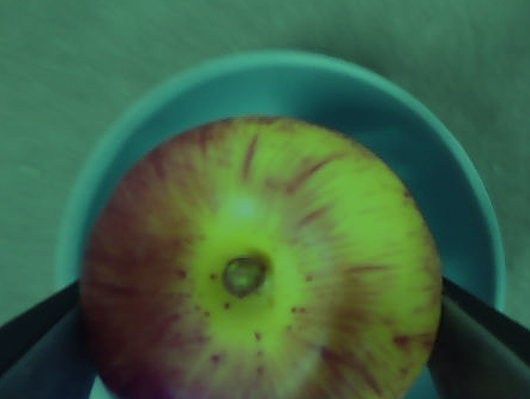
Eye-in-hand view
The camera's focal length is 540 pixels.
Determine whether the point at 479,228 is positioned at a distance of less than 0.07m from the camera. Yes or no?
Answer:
No.
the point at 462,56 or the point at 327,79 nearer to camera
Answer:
The point at 327,79.
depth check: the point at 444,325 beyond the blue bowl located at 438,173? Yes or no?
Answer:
No.
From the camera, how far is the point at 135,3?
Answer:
0.215m.
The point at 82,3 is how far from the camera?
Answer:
0.219m.
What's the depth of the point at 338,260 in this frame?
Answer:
0.090m.
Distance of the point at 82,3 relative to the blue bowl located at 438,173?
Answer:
0.158m.
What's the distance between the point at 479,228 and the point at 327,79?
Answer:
0.057m.
